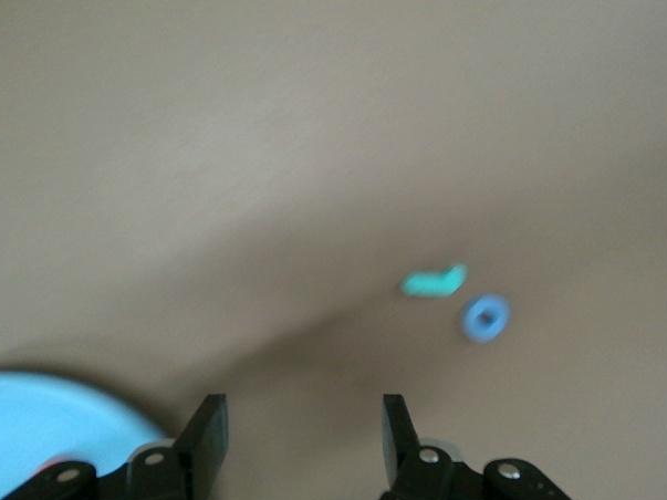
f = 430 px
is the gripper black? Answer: Yes, it's black.
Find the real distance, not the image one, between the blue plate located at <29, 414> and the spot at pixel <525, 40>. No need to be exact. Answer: 35 centimetres
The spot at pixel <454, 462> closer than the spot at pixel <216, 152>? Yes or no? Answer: Yes
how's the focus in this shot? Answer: It's soft, with the small objects and the surface looking blurry.
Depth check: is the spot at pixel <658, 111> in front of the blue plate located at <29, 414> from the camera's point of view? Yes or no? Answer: No
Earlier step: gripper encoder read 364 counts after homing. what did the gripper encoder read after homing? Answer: 364 counts
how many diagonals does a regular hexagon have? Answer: A regular hexagon has nine diagonals.
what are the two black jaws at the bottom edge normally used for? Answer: They're for gripping and picking up objects.
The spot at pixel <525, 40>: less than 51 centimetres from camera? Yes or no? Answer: Yes
